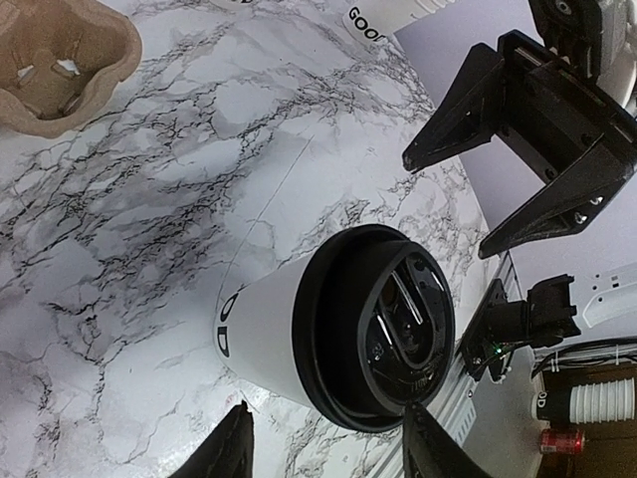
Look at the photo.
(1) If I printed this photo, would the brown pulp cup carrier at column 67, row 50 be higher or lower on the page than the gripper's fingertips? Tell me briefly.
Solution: The brown pulp cup carrier at column 67, row 50 is higher in the photo.
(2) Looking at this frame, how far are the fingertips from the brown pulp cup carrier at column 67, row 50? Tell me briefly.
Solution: The gap is 259 millimetres.
